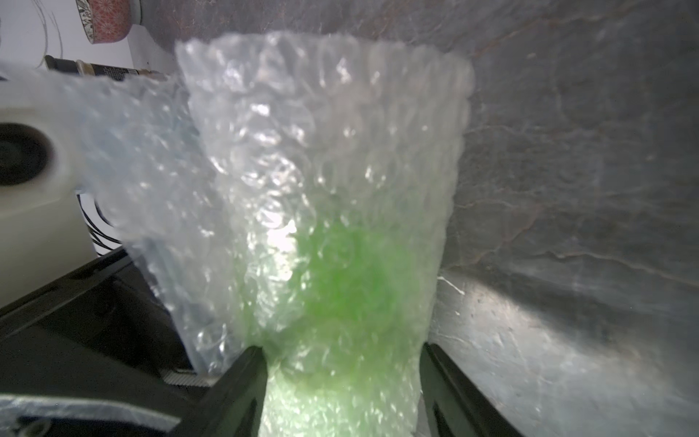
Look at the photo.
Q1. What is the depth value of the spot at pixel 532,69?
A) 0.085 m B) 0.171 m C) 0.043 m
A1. A) 0.085 m

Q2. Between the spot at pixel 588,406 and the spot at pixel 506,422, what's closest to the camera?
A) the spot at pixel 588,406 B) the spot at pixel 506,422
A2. B) the spot at pixel 506,422

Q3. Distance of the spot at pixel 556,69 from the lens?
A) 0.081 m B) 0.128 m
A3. A) 0.081 m

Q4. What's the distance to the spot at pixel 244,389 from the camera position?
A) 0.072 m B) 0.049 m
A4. A) 0.072 m

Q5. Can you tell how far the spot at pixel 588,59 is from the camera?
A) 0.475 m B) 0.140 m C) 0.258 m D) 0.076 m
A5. D) 0.076 m

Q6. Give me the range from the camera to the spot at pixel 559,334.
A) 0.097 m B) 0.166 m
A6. A) 0.097 m

